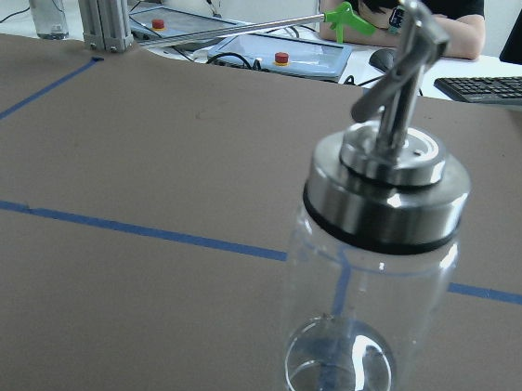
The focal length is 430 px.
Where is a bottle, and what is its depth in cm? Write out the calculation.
Position in the image: (42, 19)
Opposite edges: (34, 21), (64, 15)
Size in pixels = sqrt((64 - 34)**2 + (21 - 15)**2) = 31 px
Real size ~ 6.7 cm
Depth = focal length * real size / size in pixels = 430 * 6.7 / 31 = 92.9 cm
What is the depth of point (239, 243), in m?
0.350
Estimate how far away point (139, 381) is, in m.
0.248
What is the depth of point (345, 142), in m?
0.131
